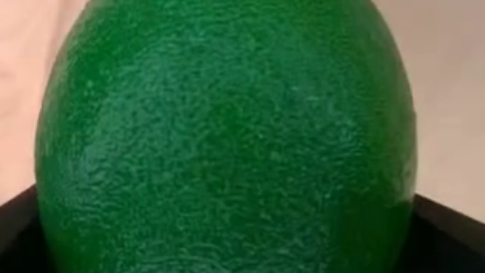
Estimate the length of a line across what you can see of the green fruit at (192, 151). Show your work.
Real span ≈ 6.1 cm
Edges: (36, 151), (414, 151)
Span in the image = 414 − 36 = 378 px
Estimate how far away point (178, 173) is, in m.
0.07
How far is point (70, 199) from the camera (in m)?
0.08
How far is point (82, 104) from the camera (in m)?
0.07
